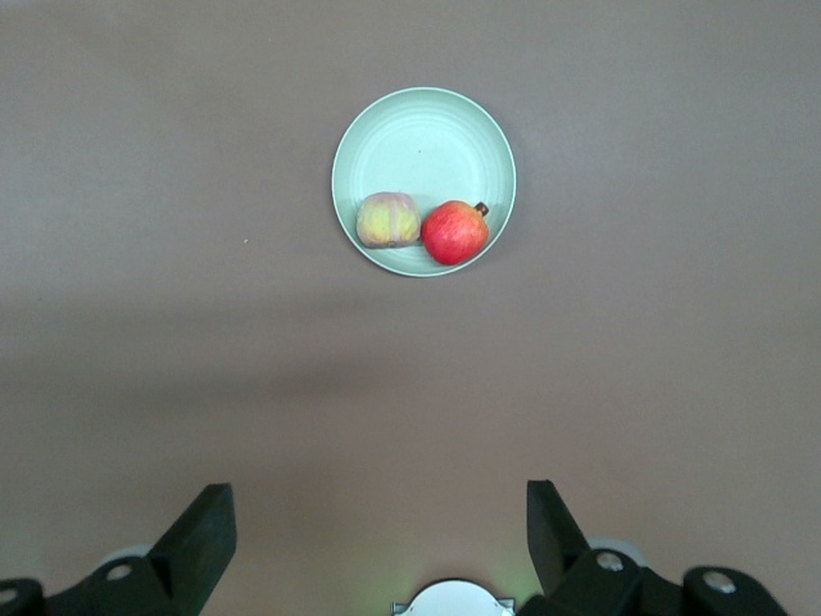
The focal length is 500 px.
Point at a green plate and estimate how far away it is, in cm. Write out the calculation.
Pixel: (426, 144)
Edges: (423, 87), (423, 276)
Size in the image = 276 − 87 = 189 px
Actual size ≈ 22.6 cm
Depth = focal length × actual size / size in the image = 500 × 22.6 / 189 = 59.8 cm
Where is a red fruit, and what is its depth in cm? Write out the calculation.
Pixel: (454, 230)
Edges: (421, 232), (488, 232)
Size in the image = 488 − 421 = 67 px
Actual size ≈ 7.8 cm
Depth = focal length × actual size / size in the image = 500 × 7.8 / 67 = 58.2 cm
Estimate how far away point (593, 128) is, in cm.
61.0
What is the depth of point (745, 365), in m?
0.661
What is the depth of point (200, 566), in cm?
12.4
